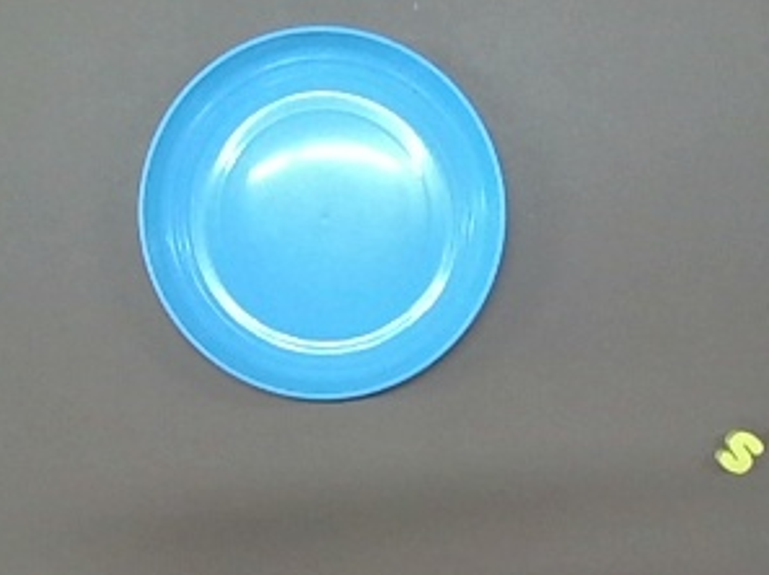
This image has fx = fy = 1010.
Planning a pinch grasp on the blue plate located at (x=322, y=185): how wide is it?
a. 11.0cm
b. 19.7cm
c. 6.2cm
b. 19.7cm
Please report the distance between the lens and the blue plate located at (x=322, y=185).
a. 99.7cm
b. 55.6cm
b. 55.6cm
